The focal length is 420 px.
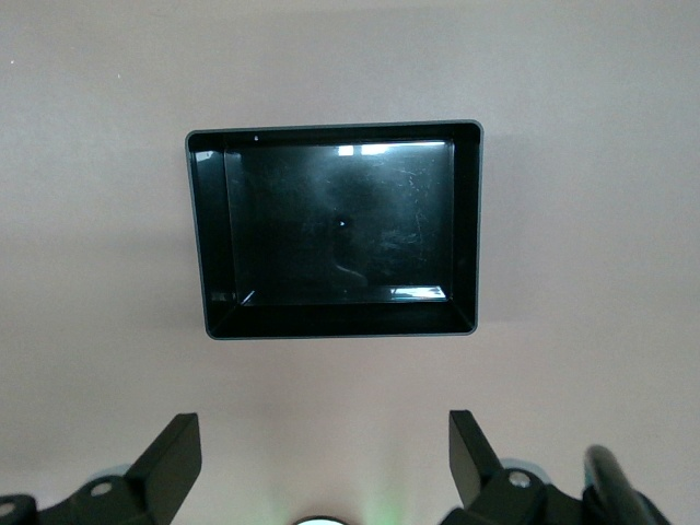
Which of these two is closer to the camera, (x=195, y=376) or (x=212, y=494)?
(x=195, y=376)

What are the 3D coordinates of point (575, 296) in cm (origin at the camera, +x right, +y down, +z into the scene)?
(30.8, 4.5, 58.1)

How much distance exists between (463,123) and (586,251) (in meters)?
0.266

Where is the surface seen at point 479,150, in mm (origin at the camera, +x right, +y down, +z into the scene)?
(140, -125, 465)

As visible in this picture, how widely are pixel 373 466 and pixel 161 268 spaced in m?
0.436

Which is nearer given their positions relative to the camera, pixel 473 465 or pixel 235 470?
pixel 473 465

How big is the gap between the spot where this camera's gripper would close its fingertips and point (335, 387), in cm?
47.9

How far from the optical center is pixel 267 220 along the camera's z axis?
22.27 inches

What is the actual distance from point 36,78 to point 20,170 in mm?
124

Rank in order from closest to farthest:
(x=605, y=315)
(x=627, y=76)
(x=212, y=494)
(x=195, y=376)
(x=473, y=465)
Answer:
(x=473, y=465) < (x=627, y=76) < (x=605, y=315) < (x=195, y=376) < (x=212, y=494)

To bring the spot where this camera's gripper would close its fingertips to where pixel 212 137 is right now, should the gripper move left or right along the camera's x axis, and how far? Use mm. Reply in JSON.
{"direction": "left", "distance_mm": 151}

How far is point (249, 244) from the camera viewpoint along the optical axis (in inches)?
22.55

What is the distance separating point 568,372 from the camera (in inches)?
23.84

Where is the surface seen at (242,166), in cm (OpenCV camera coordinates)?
(-14.4, -12.7, 55.2)

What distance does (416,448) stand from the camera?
64.3cm

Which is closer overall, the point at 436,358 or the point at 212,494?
the point at 436,358

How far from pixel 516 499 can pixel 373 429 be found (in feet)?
1.890

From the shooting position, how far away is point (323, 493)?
66.7cm

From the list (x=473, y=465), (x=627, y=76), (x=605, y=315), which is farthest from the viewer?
(x=605, y=315)

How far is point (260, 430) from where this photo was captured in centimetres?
64.7

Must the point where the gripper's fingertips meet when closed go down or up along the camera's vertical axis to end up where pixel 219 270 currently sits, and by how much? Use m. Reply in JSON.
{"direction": "up", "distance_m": 0.052}

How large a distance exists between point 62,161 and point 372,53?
43.8 centimetres

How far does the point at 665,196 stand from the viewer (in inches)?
21.56

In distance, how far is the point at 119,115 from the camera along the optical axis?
1.818ft

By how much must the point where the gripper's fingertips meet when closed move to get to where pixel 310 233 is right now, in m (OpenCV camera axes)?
(-0.046, -0.101, 0.404)

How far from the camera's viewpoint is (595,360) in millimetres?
600

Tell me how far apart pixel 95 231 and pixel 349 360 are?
0.402 meters
